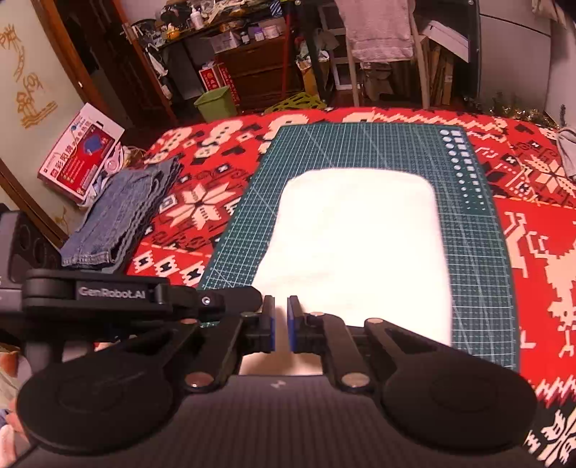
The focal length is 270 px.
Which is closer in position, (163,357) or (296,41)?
(163,357)

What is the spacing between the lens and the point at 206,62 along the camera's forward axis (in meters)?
1.83

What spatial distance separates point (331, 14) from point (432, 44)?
67.8 cm

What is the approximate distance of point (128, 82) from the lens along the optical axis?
193.9 cm

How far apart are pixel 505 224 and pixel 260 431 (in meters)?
0.29

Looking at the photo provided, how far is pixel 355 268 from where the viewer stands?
0.572ft

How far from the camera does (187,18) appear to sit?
134.6cm

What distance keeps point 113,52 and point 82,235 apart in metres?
2.48

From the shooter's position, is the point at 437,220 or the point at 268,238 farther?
the point at 268,238

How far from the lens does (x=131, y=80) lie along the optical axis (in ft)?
6.19

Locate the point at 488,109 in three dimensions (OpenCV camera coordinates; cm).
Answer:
(114.3, -68.7, 98.2)

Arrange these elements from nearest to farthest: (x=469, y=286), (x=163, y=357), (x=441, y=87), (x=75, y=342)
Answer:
(x=163, y=357) < (x=75, y=342) < (x=469, y=286) < (x=441, y=87)

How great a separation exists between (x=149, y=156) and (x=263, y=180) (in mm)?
333

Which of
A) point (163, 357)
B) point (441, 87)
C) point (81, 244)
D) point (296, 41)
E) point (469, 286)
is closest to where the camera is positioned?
point (163, 357)

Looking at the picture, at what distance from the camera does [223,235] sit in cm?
29.8

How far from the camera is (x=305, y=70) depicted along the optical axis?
1407 millimetres

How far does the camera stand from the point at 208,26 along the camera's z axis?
1306 millimetres

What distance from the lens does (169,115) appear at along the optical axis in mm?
1825

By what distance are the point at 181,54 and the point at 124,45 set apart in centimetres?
53.8

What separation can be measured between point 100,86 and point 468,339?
3.27m

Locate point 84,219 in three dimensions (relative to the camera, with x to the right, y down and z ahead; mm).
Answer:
(-330, -30, 372)

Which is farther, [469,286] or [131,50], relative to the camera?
[131,50]

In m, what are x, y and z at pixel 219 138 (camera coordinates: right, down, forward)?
(-0.108, -0.183, 0.468)
